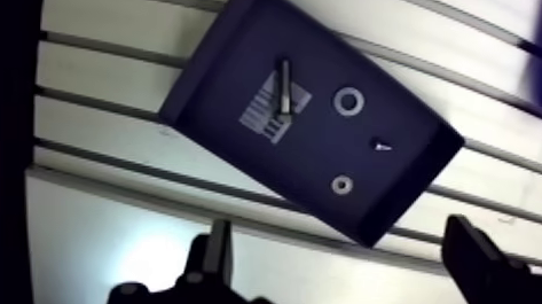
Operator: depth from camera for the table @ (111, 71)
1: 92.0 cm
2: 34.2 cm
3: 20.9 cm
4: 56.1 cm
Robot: 2: 34.2 cm
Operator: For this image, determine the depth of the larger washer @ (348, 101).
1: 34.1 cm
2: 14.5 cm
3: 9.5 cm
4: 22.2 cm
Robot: 1: 34.1 cm
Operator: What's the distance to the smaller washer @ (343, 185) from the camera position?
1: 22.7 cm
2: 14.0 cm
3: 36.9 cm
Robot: 3: 36.9 cm
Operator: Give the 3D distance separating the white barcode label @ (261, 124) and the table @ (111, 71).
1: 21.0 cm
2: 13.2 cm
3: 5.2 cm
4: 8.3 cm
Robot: 2: 13.2 cm
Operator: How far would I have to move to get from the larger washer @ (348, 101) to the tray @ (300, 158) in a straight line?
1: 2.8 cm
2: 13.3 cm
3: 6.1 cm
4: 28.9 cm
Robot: 3: 6.1 cm
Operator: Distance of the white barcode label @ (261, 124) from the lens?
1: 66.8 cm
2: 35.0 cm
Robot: 2: 35.0 cm
